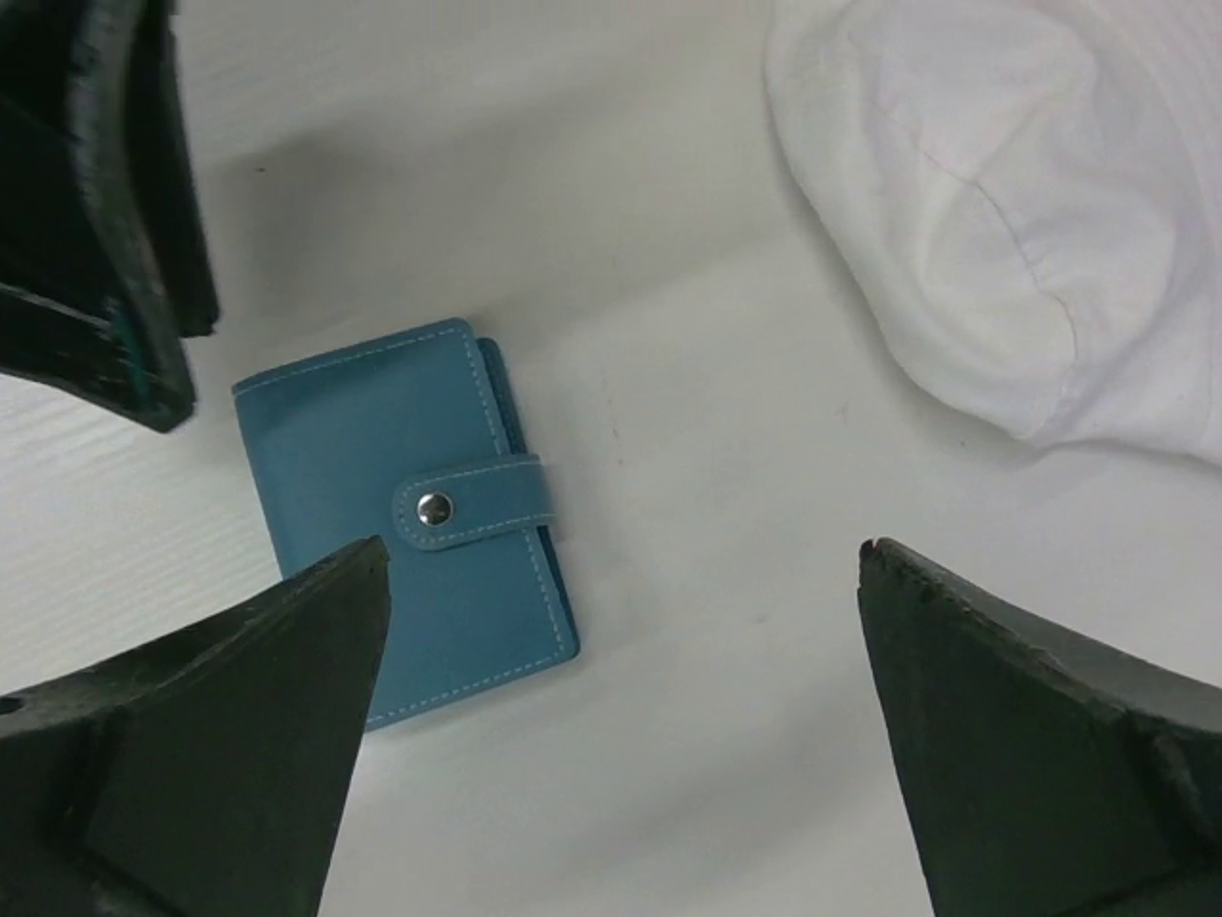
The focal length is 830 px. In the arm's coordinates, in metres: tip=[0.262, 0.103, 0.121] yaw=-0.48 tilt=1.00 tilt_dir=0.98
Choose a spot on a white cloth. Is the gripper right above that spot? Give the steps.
White cloth: pixel (1053, 148)
Going straight down, the gripper lands at: (559, 551)
Error right in the picture: about 0.148 m
Error up in the picture: about 0.125 m
Picture right, in the arm's axes = (cos(yaw), sin(yaw)) = (cos(-0.48), sin(-0.48)) = (0.887, -0.462)
Picture up, in the arm's axes = (-sin(yaw), cos(yaw)) = (0.462, 0.887)
Move = error right * picture right + error up * picture up = 0.148 * (0.887, -0.462) + 0.125 * (0.462, 0.887) = (0.189, 0.042) m
Goal = tip + move = (0.262, 0.103) + (0.189, 0.042) = (0.451, 0.145) m
Distance to move = sqrt(0.189^2 + 0.042^2) = 0.194 m
Lined up (within 0.02 m)? 0.194 >= 0.02, so no
